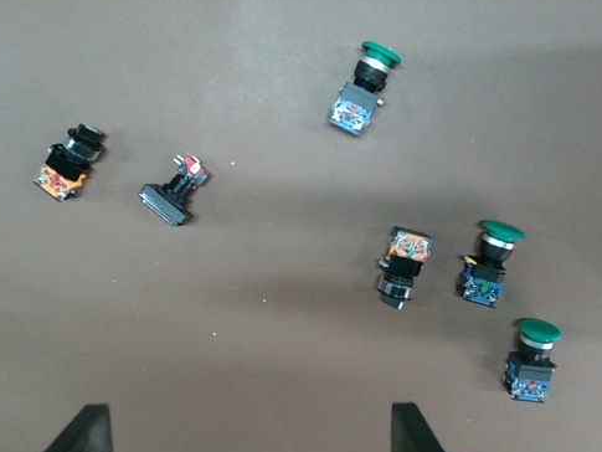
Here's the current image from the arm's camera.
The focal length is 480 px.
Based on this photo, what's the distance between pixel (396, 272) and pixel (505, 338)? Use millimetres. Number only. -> 143
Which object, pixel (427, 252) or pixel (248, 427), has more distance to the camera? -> pixel (248, 427)
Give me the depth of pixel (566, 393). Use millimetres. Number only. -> 508
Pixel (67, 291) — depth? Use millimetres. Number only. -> 513
